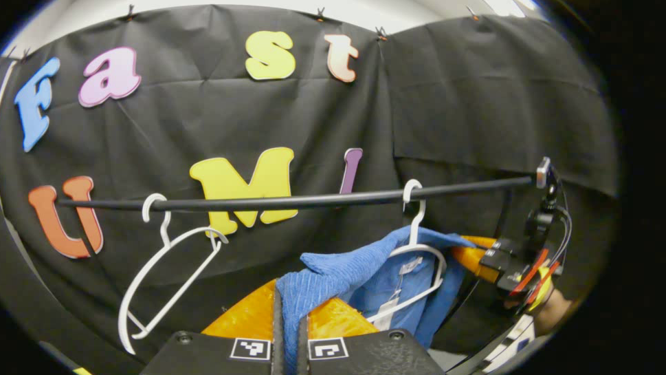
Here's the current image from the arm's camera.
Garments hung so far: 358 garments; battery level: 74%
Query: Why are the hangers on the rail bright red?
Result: The hangers are actually white, not red.
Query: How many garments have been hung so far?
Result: So far, 358 garments have been hung.
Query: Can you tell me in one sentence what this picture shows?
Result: A gripper with orange fingers holds blue fabric by a black rail with white hangers, in front of a dark cloth backdrop decorated with colorful letters.
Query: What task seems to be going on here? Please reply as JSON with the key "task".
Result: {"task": "handling a blue garment on a white hanger at a black rail"}
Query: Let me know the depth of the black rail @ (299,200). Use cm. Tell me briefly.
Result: Close to 25 centimetres.
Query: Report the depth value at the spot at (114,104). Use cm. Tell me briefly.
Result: I'd estimate 33 centimetres.
